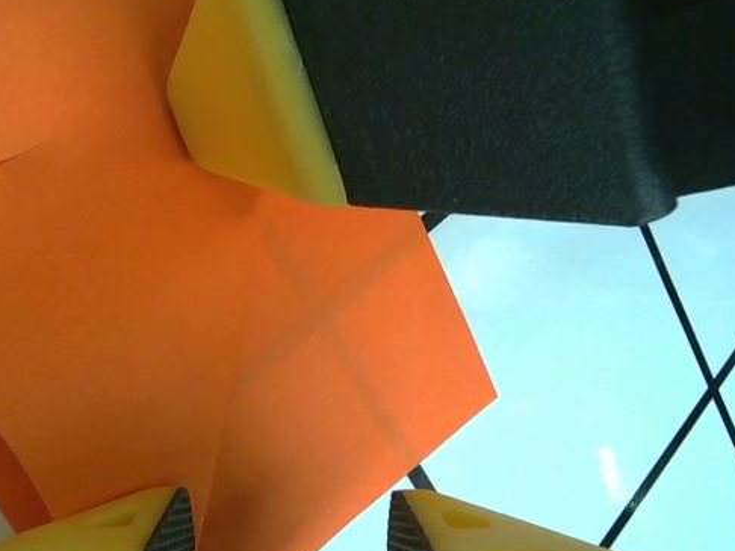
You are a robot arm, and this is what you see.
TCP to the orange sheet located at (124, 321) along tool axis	1.8 cm.
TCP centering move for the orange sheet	Left 2.8 cm and up 2.5 cm.
